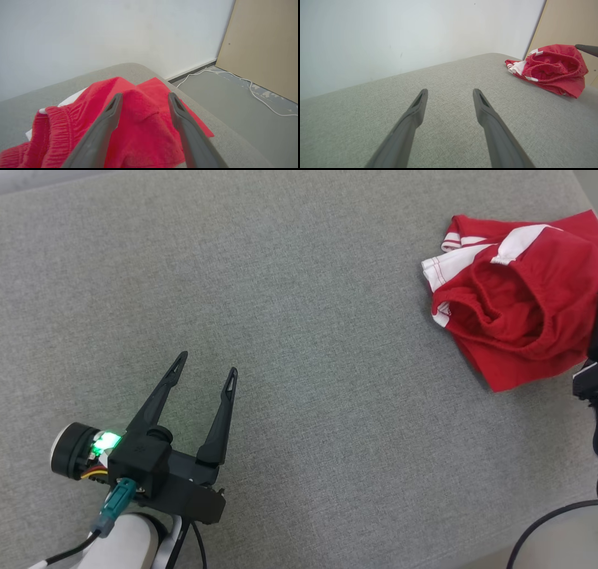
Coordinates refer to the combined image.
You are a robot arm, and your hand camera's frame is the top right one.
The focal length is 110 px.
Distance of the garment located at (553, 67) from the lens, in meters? 0.230
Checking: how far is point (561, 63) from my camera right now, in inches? 9.3
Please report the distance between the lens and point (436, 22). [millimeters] 444
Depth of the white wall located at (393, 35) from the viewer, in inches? 14.7
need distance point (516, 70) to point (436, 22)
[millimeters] 336
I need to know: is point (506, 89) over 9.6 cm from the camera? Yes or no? Yes.
